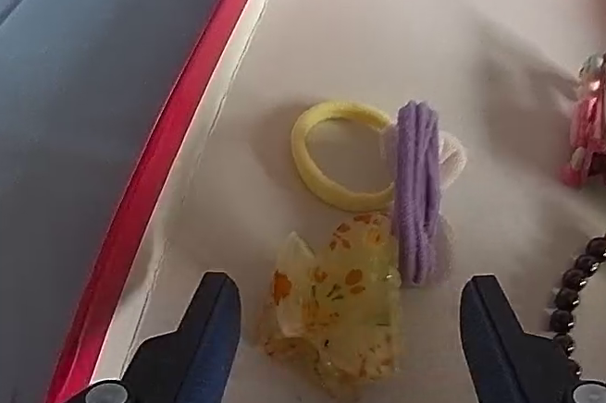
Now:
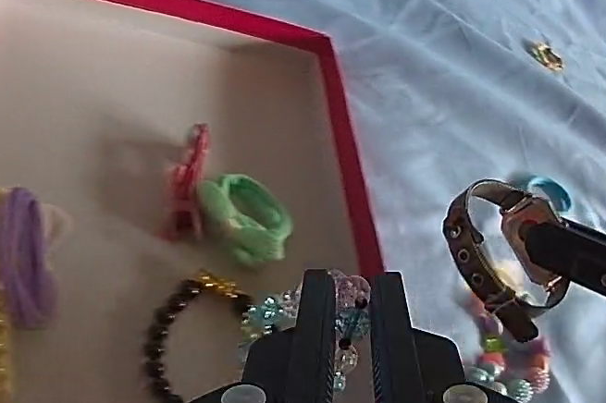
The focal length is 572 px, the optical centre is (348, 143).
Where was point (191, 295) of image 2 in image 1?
[601, 257]
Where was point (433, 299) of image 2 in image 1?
out of view
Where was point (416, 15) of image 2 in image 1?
out of view
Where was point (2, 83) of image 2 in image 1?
out of view
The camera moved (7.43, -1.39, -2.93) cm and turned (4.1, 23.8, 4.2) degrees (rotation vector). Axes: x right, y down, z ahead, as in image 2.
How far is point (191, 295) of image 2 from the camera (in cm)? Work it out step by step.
Match in image 1: (601, 257)
Lens distortion: too large to triangulate
Depth by eye ≈ 21.5 cm
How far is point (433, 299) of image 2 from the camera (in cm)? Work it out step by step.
Match in image 1: out of view, so can't triangulate
Depth by eye ≈ 26.8 cm
